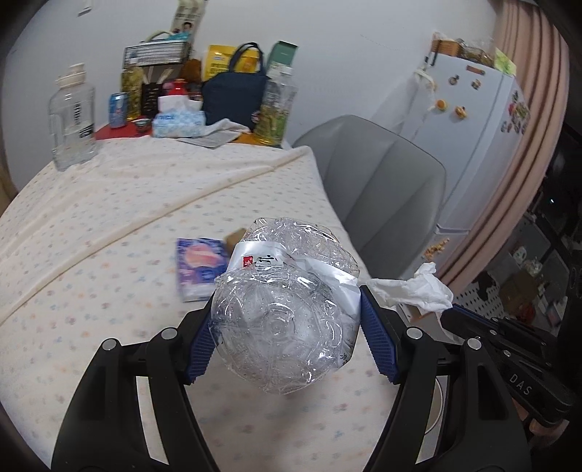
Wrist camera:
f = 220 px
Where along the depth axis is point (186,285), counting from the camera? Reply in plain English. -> 190 millimeters from the camera.
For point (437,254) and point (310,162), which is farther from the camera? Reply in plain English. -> Probably point (437,254).
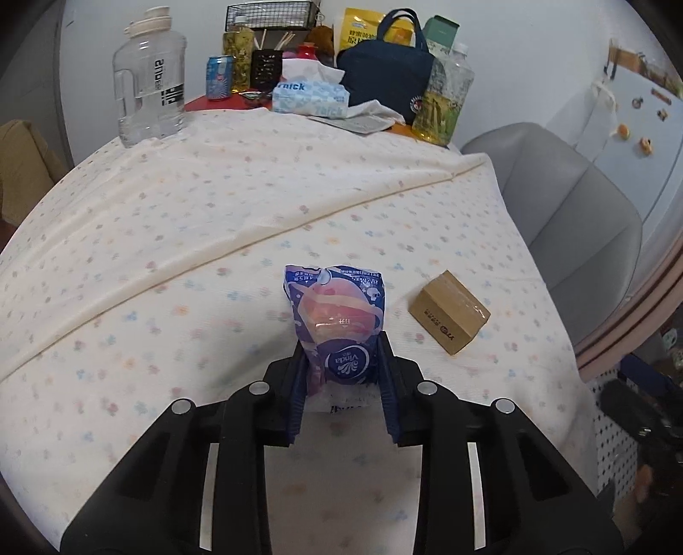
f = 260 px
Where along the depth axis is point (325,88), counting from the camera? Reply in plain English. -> 392 millimeters from the camera.
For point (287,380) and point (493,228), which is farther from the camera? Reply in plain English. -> Probably point (493,228).
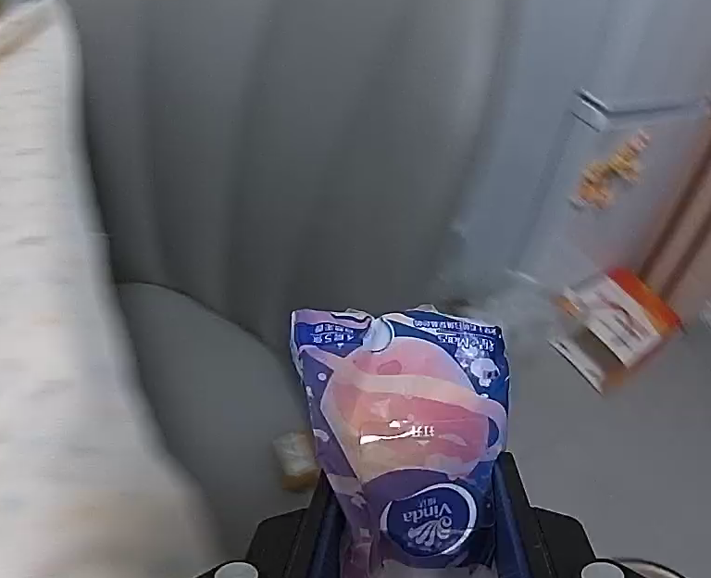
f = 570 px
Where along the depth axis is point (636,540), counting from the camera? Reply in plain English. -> 897 millimeters from the camera.
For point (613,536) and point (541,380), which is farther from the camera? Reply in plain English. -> Probably point (541,380).
